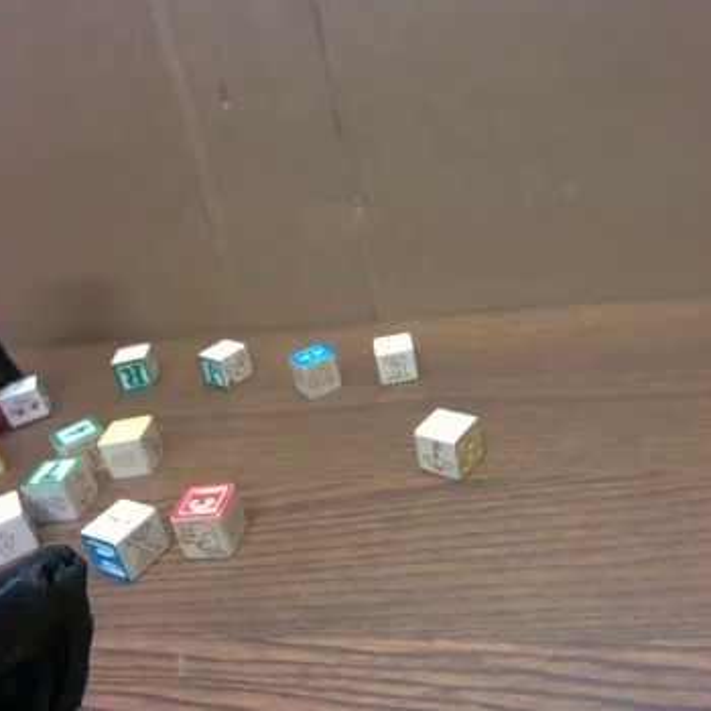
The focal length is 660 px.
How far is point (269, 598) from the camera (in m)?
0.342
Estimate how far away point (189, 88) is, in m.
0.578
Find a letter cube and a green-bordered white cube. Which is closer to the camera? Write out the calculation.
Letter cube: at (124, 537), depth ≈ 36.0 cm
Green-bordered white cube: at (57, 488), depth ≈ 41.7 cm
Compare the depths: 36.0 < 41.7
Closer to the camera: letter cube
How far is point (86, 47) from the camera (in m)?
0.575
